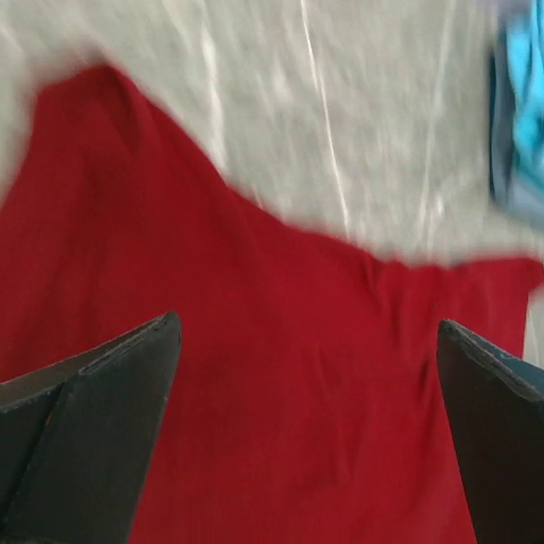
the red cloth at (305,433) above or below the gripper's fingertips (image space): Below.
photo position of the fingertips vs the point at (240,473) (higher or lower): Higher.
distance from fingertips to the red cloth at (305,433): 9.6 in.
